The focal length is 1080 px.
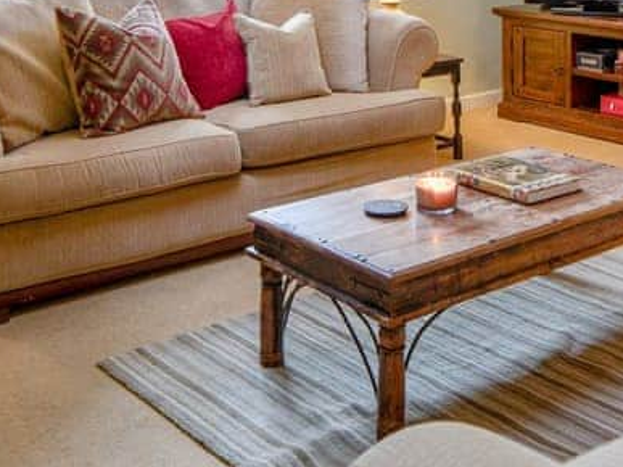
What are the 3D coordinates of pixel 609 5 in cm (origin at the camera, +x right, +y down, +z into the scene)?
(161, -122, 561)

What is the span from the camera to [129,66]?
3.75 meters

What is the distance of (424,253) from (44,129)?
68.1 inches

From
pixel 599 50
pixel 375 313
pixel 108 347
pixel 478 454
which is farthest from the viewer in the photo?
pixel 599 50

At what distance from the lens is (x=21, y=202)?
10.9ft

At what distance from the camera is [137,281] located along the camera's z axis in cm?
372

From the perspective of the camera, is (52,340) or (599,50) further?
(599,50)

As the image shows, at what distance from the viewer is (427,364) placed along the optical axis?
2980 millimetres

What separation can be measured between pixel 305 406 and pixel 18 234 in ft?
3.82

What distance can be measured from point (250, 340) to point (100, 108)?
105cm

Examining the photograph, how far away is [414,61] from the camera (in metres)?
4.55

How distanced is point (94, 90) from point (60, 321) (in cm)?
80

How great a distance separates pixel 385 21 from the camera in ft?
15.0

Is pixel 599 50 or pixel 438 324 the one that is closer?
pixel 438 324

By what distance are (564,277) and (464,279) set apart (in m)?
1.09

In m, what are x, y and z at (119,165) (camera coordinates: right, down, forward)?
(-0.61, -0.22, 3.50)

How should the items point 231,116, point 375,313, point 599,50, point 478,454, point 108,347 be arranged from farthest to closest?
point 599,50
point 231,116
point 108,347
point 375,313
point 478,454

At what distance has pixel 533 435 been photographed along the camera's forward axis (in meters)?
2.56

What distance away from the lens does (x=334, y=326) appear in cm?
326

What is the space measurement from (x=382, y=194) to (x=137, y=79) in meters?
1.17

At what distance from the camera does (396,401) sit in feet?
8.16

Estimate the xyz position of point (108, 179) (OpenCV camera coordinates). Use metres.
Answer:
(-0.64, -0.17, 3.48)
